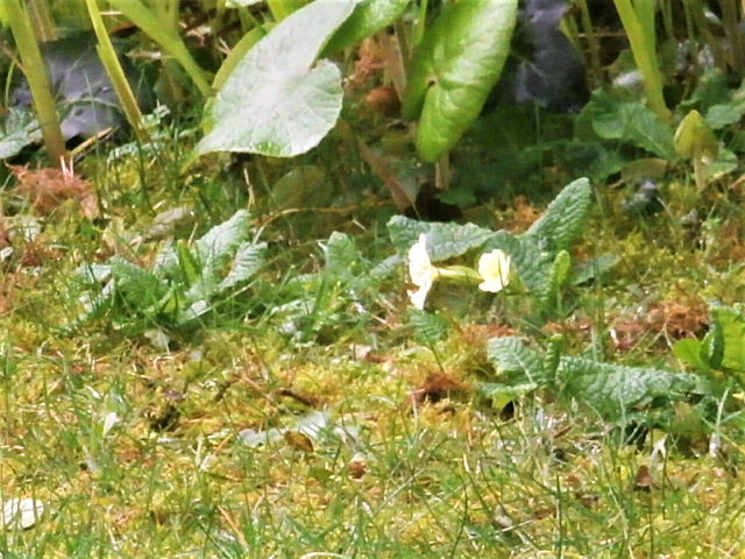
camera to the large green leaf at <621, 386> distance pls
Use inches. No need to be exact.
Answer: 31
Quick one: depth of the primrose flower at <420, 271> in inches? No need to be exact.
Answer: 34
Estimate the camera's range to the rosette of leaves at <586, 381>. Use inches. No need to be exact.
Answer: 31
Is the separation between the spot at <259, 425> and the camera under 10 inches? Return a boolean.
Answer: false
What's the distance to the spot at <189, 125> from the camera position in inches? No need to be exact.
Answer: 43
